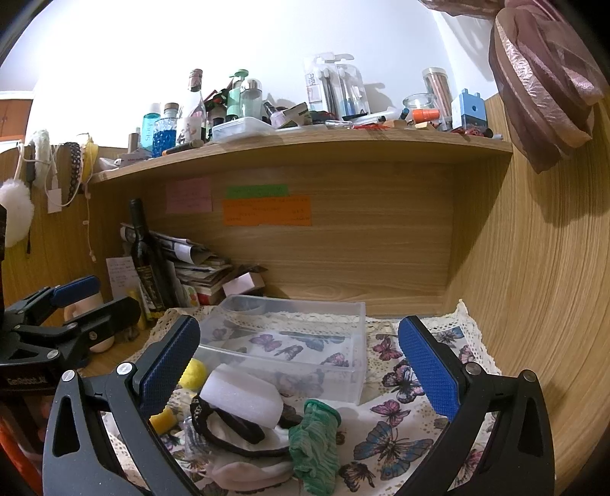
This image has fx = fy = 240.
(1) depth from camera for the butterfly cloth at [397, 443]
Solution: The depth of the butterfly cloth at [397, 443] is 188 mm.
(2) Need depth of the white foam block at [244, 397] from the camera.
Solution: The z-distance from the camera to the white foam block at [244, 397] is 179 mm.
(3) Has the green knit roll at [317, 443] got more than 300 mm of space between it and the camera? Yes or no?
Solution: no
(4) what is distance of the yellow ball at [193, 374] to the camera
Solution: The camera is separated from the yellow ball at [193, 374] by 276 mm.
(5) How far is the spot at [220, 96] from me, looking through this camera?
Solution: The spot at [220, 96] appears at a camera distance of 387 mm.
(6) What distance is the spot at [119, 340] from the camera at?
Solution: The picture puts the spot at [119, 340] at a depth of 383 mm.
